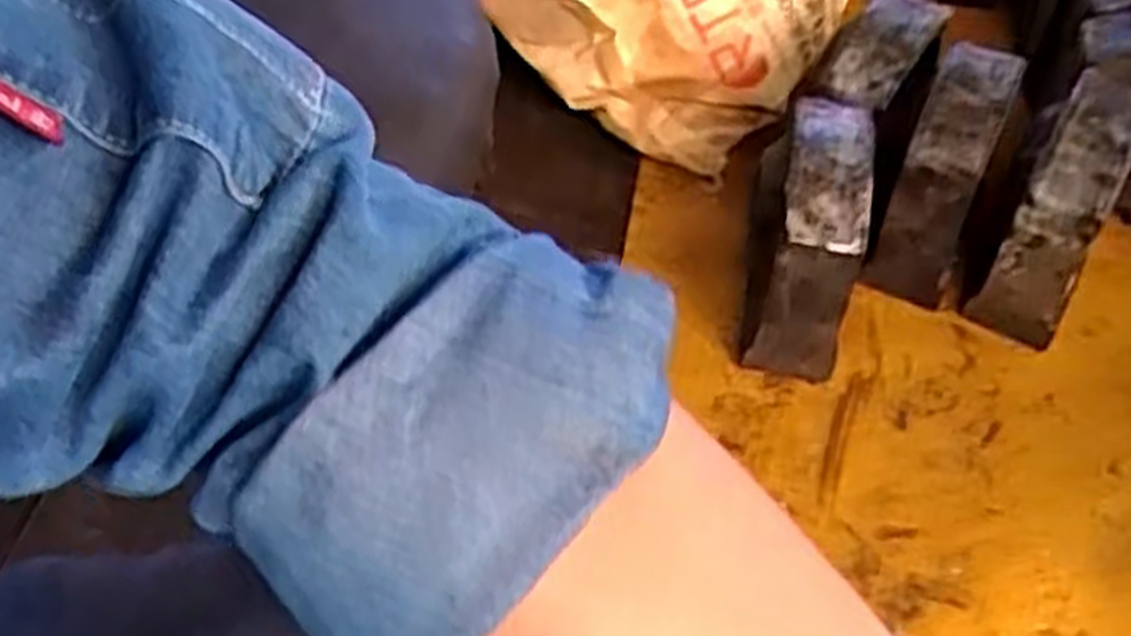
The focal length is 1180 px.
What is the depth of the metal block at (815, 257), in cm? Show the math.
Edges: (827, 99), (788, 375)
Real size ≈ 24.4 cm
Apparent size = √((827 − 788)² + (375 − 99)²) = 279 px
Distance = focal length × real size / apparent size = 1180 × 24.4 / 279 = 103.2 cm
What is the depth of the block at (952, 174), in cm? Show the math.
Edges: (987, 49), (897, 297)
Real size ≈ 24.1 cm
Apparent size = √((987 − 897)² + (297 − 49)²) = 264 px
Distance = focal length × real size / apparent size = 1180 × 24.1 / 264 = 107.7 cm
